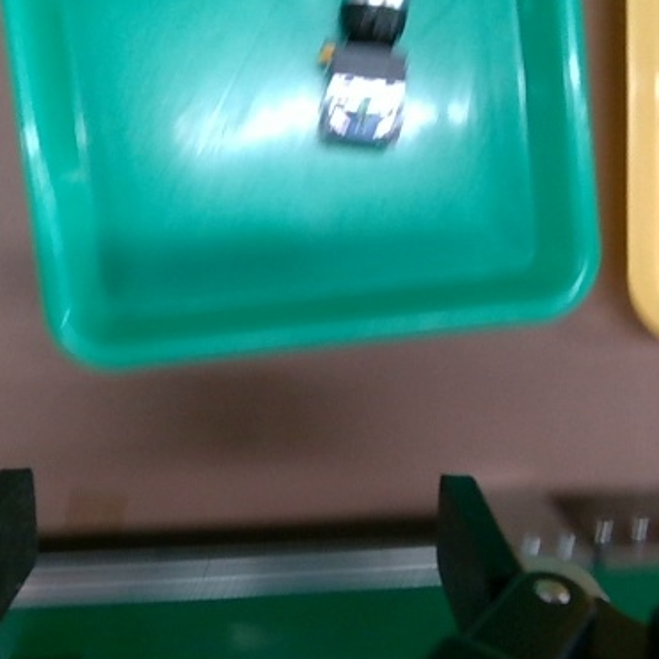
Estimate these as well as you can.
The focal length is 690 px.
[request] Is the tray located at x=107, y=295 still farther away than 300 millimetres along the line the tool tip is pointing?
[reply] no
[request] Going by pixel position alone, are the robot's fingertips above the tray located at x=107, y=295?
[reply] no
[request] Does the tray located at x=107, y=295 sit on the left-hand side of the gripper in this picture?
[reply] yes
